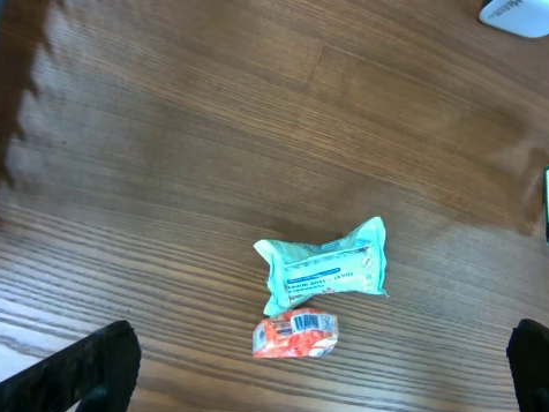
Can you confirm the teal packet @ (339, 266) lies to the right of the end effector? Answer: Yes.
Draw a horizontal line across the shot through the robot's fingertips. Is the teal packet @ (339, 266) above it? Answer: Yes.
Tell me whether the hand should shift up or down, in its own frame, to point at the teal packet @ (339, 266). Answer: To aim directly at the teal packet @ (339, 266), the end effector must shift, in its own frame, down.
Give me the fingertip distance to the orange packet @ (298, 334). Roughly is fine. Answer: 25 cm in a straight line.
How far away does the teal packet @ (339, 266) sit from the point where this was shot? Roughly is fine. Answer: Approximately 34 cm.
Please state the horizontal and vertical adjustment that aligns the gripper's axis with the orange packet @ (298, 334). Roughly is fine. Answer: It's 3 cm to the left and 17 cm down.
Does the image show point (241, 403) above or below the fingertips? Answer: In the image, point (241, 403) is below the fingertips.
